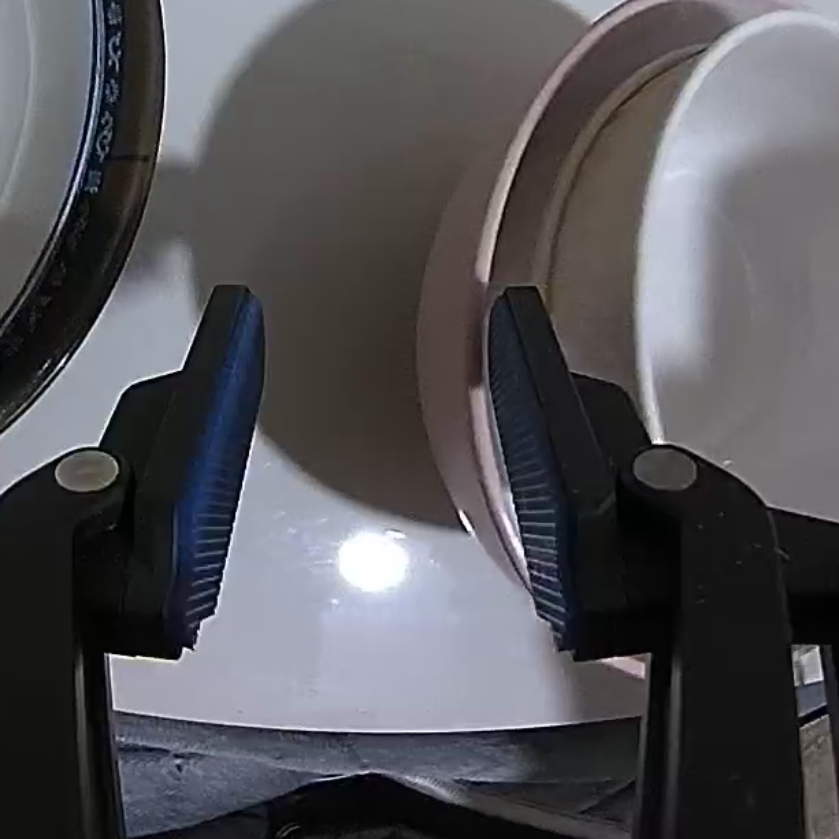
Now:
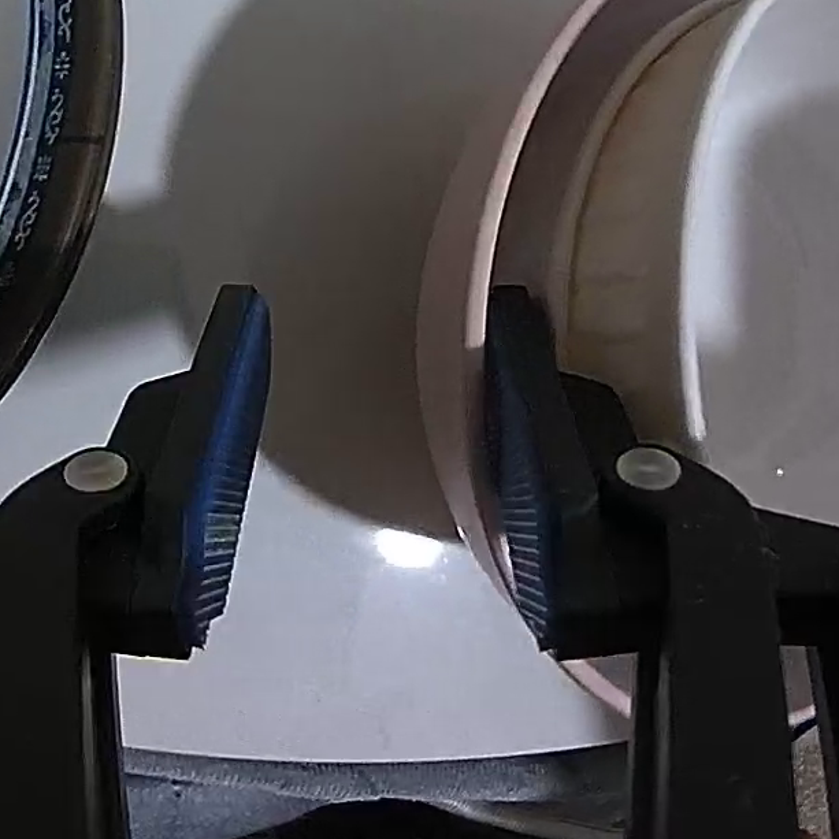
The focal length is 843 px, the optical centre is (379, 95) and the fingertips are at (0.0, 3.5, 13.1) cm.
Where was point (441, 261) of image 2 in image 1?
[440, 274]
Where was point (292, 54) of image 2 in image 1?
[305, 91]
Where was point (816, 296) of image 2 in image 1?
[767, 315]
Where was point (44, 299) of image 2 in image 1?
[91, 299]
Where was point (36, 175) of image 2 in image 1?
[87, 188]
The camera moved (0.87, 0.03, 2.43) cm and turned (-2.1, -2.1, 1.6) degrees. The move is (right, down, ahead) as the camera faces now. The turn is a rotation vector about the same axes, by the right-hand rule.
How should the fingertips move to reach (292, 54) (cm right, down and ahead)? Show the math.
Match in image 1: (305, 91)
Lens distortion: small
Corrected for the turn = (305, 91) rotated by (2.1, 2.1, -1.6) degrees = (335, 62)
Shift in x = 335 - 292 = 43 px
Pixels from centre = 335 - 379 = -44 px
Depth = (focal length * move right - pixels from centre * move ahead) / shift = (843 * 0.87 - (-44) * 2.43) / 43 = (733.41 - (-106.92)) / 43 = 840.33 / 43 = 19.5 cm
Right of the camera = (x - centre x) * depth / focal length = (292 - 379) * 19.5 / 843 = -2.0 cm
Down from the camera = (y - centre y) * depth / focal length = (54 - 95) * 19.5 / 843 = -0.9 cm
Offset = (right, down, depth) - fingertips = (-2.0, -0.9, 19.5) - (0.0, 3.5, 13.1) = (-2.0, -4.4, 6.4) cm
Between the fingers? no
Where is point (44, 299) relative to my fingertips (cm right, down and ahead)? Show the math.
Match in image 1: (91, 299)
Lens distortion: large, but it has little effect on this depth
Corrected for the turn = (91, 299) rotated by (2.1, 2.1, -1.6) degrees = (133, 272)
Shift in x = 133 - 44 = 89 px
Pixels from centre = 133 - 379 = -246 px
Depth = (focal length * move right - pixels from centre * move ahead) / shift = (843 * 0.87 - (-246) * 2.43) / 89 = (733.41 - (-597.78)) / 89 = 1331.19 / 89 = 15.0 cm
Right of the camera ≈ -6.4 cm
Down from the camera ≈ 3.9 cm
Offset = (right, down, depth) - fingertips = (-6.4, 3.9, 15.0) - (0.0, 3.5, 13.1) = (-6.4, 0.4, 1.9) cm
Between the fingers? no
